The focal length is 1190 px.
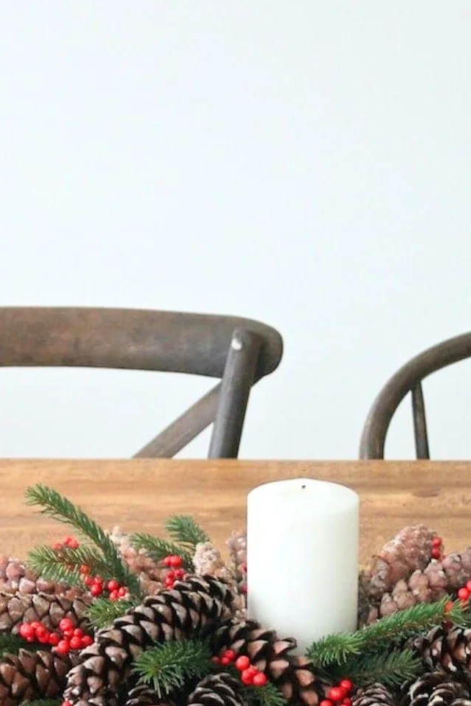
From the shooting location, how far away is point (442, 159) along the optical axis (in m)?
2.57

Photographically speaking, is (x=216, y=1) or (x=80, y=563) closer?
(x=80, y=563)

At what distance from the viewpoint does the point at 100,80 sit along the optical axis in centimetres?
260

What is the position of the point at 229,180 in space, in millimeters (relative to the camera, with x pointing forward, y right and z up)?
(2605, -11, 372)

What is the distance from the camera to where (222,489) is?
1115 mm

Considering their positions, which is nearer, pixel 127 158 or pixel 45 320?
pixel 45 320

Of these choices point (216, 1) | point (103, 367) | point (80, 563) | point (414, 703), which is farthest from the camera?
point (216, 1)

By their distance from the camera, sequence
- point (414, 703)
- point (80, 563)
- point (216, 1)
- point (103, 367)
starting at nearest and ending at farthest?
point (414, 703), point (80, 563), point (103, 367), point (216, 1)

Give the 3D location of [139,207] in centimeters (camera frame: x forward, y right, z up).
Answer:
(263, -21, 32)

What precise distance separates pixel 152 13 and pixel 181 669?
218 centimetres

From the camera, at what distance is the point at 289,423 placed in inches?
105

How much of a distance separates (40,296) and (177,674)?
86.9 inches

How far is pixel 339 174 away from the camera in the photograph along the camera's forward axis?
2.59 meters

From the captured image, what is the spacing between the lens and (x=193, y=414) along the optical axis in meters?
1.39

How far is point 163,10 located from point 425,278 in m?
0.80

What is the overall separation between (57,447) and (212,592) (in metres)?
2.16

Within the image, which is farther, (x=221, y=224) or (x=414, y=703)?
(x=221, y=224)

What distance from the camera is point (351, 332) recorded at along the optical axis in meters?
2.64

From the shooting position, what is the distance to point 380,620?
60 centimetres

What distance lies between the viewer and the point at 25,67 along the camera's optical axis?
2608mm

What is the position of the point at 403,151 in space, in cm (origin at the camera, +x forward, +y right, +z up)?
(257, 36, 43)

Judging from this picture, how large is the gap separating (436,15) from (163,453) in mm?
1525

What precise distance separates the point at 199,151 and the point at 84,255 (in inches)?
13.5
